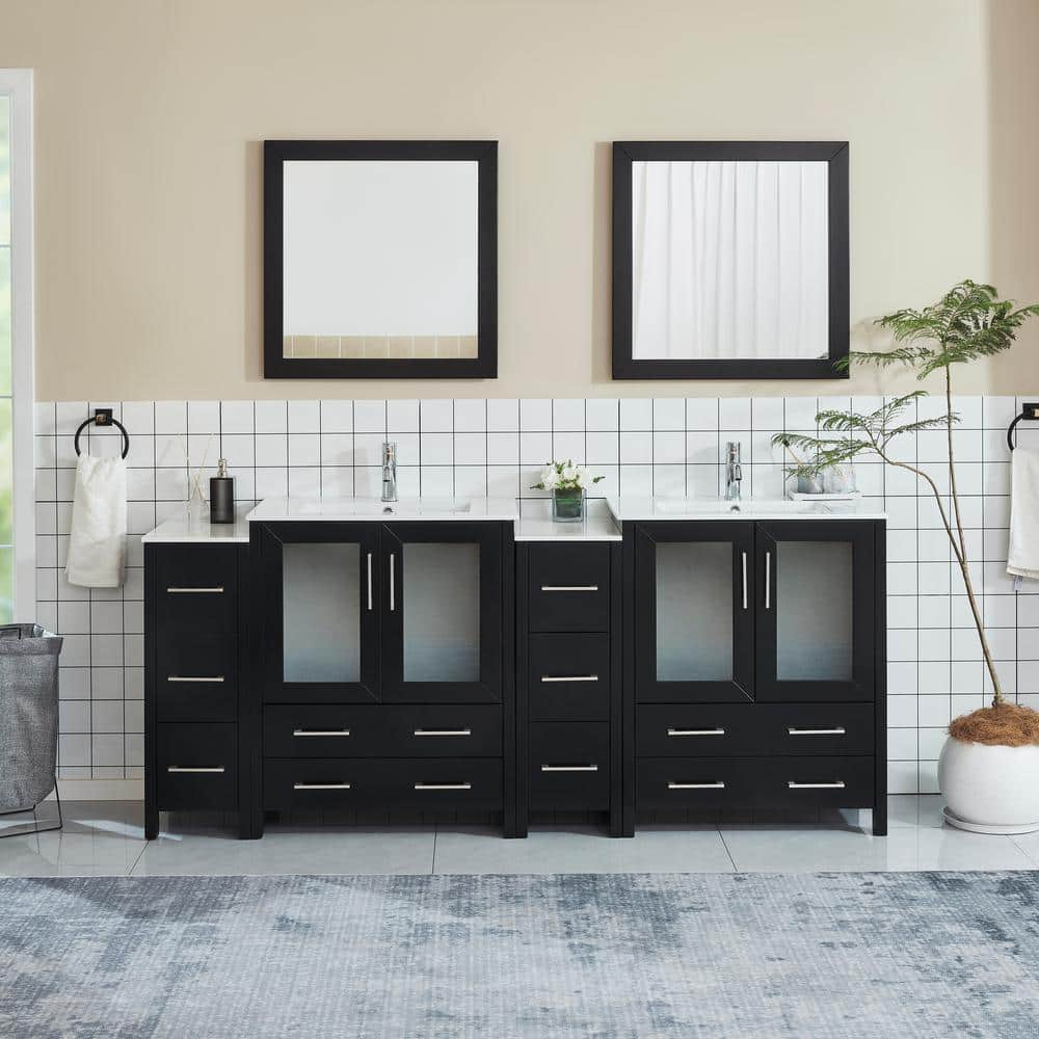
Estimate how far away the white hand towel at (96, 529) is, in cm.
354.5
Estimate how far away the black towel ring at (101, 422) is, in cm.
357.2
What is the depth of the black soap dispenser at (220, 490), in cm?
350.2
